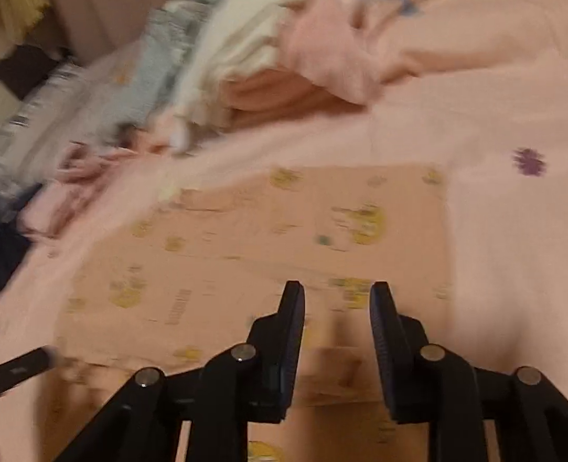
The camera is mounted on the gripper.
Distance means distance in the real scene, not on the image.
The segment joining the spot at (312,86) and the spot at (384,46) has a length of 10 cm.
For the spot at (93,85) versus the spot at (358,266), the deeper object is the spot at (93,85).
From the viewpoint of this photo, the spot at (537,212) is 16 cm away.
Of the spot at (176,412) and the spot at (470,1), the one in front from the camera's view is the spot at (176,412).
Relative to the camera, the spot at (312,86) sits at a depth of 33 cm.
